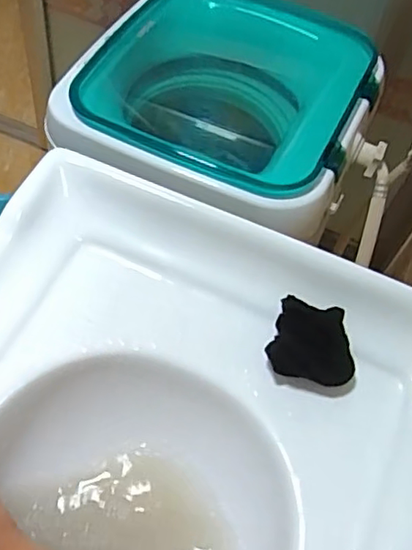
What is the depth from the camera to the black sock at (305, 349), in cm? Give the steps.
Edge pixels: (265, 348), (355, 371)
Physical size across the view ≈ 8.1 cm
Size in the image = √((355 − 265)² + (371 − 348)²) = 93 px
Focal length ≈ 580 px
Depth = focal length × physical size ÷ size in the image = 580 × 8.1 ÷ 93 = 50.5 cm
